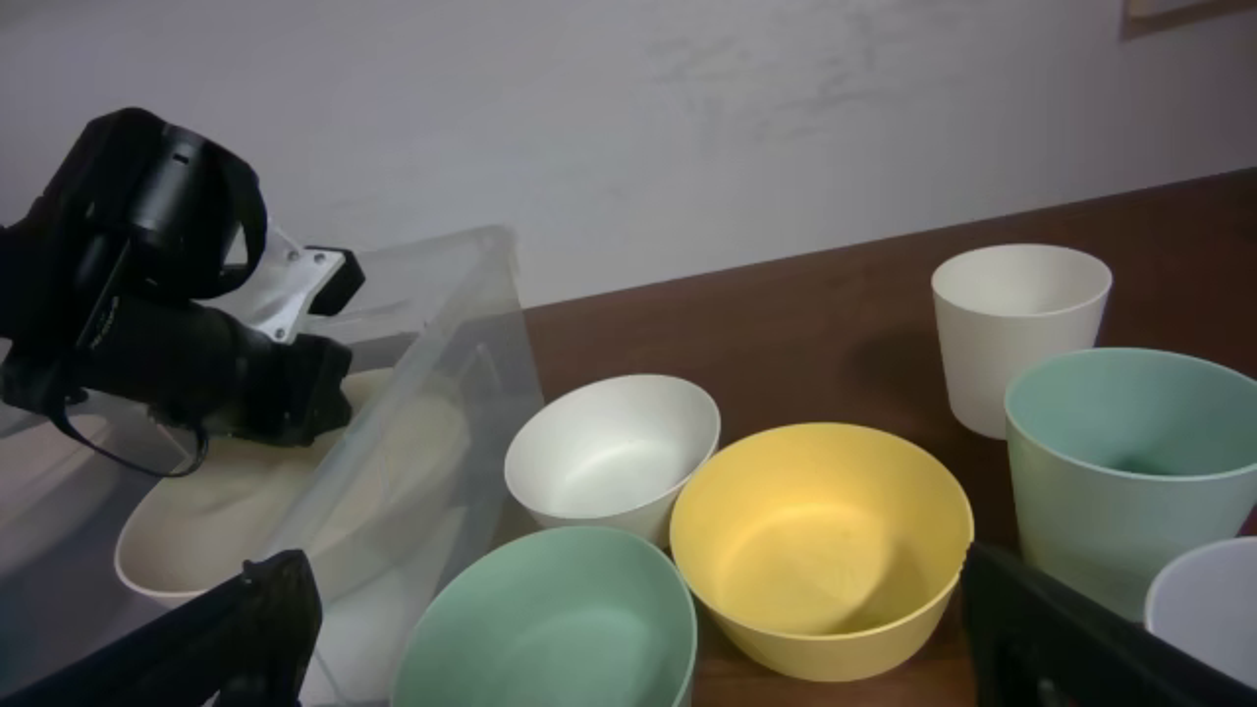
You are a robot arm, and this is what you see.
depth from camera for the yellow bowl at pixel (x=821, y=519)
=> 316 millimetres
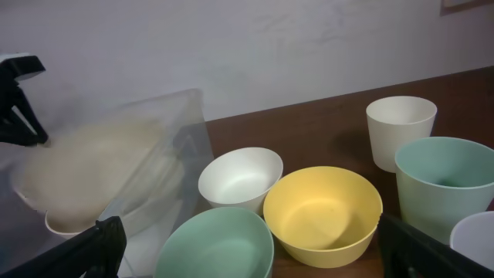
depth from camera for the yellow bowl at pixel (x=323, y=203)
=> 317 millimetres
